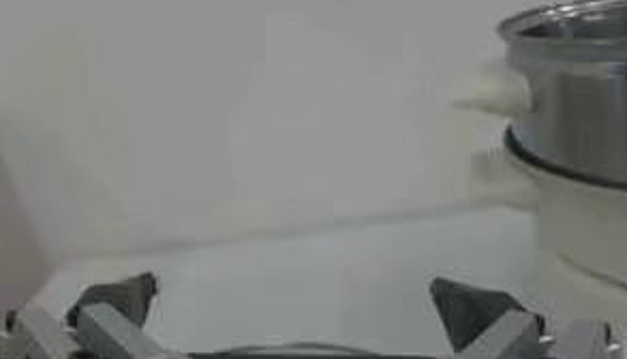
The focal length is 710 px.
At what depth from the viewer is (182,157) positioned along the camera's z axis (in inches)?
29.76

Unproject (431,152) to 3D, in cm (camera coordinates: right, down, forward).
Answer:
(12.2, -2.9, 74.6)

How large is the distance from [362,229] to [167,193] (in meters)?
0.214

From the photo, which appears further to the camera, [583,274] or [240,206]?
[240,206]

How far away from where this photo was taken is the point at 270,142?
2.455 feet

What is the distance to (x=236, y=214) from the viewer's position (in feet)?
2.532

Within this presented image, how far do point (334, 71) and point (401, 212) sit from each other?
0.168m

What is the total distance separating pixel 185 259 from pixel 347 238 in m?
0.173

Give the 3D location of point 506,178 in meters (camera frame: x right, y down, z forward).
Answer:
(0.118, -0.001, 0.442)

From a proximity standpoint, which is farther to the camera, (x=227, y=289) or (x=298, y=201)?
(x=298, y=201)

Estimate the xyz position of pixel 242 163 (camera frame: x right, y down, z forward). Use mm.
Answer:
(-77, -18, 756)

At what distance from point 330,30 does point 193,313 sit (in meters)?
0.307

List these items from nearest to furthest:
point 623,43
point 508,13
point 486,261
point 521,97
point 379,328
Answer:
point 623,43
point 521,97
point 379,328
point 486,261
point 508,13

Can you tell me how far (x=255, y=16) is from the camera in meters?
0.710

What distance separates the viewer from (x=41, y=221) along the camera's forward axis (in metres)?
0.782

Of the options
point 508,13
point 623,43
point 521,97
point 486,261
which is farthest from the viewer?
point 508,13

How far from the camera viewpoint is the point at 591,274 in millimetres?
406

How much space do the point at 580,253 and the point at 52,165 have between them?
0.568 meters

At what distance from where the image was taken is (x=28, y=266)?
797 millimetres

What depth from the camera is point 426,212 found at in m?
0.766

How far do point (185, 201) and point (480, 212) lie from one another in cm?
31.4

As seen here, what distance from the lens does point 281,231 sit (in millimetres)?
774

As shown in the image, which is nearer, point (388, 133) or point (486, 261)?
point (486, 261)
